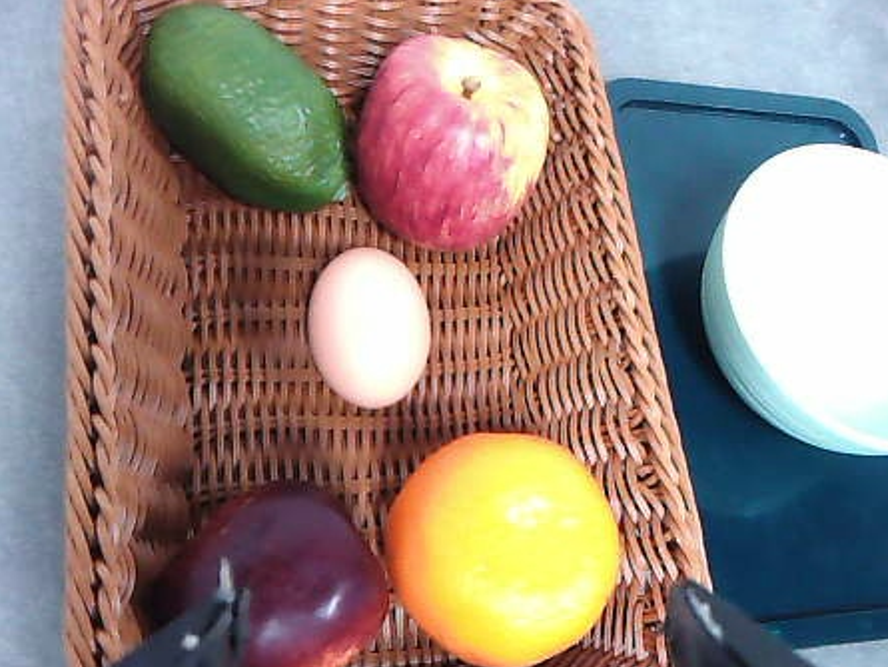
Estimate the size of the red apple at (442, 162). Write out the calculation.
True size ≈ 7.5 cm
Opposite edges: (413, 238), (486, 48)
Apparent size = sqrt((486 - 413)^2 + (238 - 48)^2) = 204 px
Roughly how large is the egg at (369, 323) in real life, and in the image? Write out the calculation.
True size ≈ 5.8 cm
Opposite edges: (369, 248), (369, 408)
Apparent size = 408 - 248 = 160 px
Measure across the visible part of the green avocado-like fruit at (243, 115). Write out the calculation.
True size ≈ 5.3 cm
Opposite edges: (198, 165), (297, 56)
Apparent size = sqrt((297 - 198)^2 + (165 - 56)^2) = 147 px
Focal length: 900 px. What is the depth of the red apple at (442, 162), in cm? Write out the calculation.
Distance = focal length * true size / apparent size = 900 * 7.5 / 204 = 33.1 cm
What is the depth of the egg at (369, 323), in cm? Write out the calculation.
Distance = focal length * true size / apparent size = 900 * 5.8 / 160 = 32.6 cm
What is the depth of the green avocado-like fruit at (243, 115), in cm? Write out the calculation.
Distance = focal length * true size / apparent size = 900 * 5.3 / 147 = 32.4 cm
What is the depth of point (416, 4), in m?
0.36
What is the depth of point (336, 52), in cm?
36.7
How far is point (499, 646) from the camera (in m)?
0.28
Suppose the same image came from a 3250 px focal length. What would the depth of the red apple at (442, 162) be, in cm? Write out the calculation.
Distance = focal length * true size / apparent size = 3250 * 7.5 / 204 = 119.5 cm
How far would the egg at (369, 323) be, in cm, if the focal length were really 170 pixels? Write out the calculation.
Distance = focal length * true size / apparent size = 170 * 5.8 / 160 = 6.2 cm
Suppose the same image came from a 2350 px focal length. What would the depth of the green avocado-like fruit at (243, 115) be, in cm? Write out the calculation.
Distance = focal length * true size / apparent size = 2350 * 5.3 / 147 = 84.7 cm
